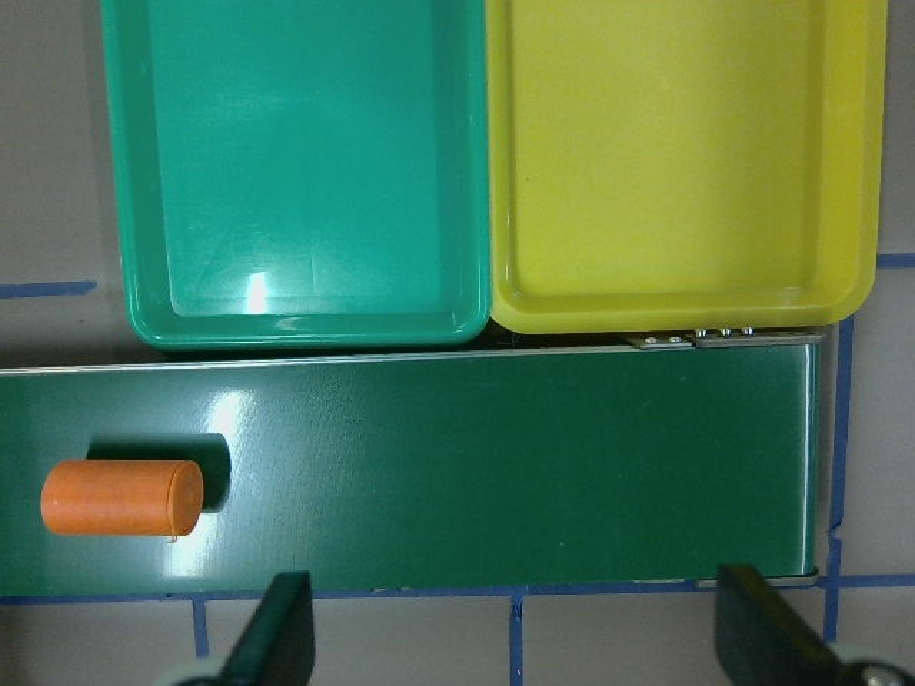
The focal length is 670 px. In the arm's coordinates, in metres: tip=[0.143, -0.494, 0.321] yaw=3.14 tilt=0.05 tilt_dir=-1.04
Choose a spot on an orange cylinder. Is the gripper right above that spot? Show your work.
Orange cylinder: pixel (90, 496)
Going straight down, the gripper lands at: (492, 407)
Offset right in the image ~ -0.245 m
Offset up in the image ~ -0.045 m
Image right, in the arm's axes = (cos(yaw), sin(yaw)) = (cos(3.14), sin(3.14)) = (-1.000, 0.002)
Image up, in the arm's axes = (-sin(yaw), cos(yaw)) = (-0.002, -1.000)
Move = offset right * image right + offset up * image up = -0.245 * (-1.000, 0.002) + (-0.045) * (-0.002, -1.000) = (0.245, 0.045) m
New position = tip + move = (0.143, -0.494) + (0.245, 0.045) = (0.388, -0.449) m
Distance to move = sqrt(0.245**2 + 0.045**2) = 0.249 m
Lined up (within 0.02 m)? 0.249 >= 0.02, so no
